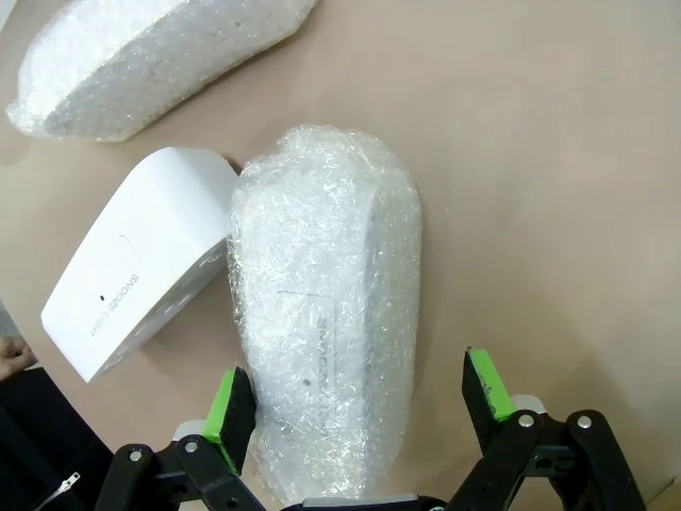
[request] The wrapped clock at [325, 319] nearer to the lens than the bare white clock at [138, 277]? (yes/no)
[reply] yes
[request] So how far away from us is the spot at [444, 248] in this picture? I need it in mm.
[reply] 191
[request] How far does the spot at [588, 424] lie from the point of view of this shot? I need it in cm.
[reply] 8.1
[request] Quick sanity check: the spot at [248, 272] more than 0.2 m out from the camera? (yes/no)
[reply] no
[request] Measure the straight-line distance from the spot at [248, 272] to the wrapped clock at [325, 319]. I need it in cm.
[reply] 2.9
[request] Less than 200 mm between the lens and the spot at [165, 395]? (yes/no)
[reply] no
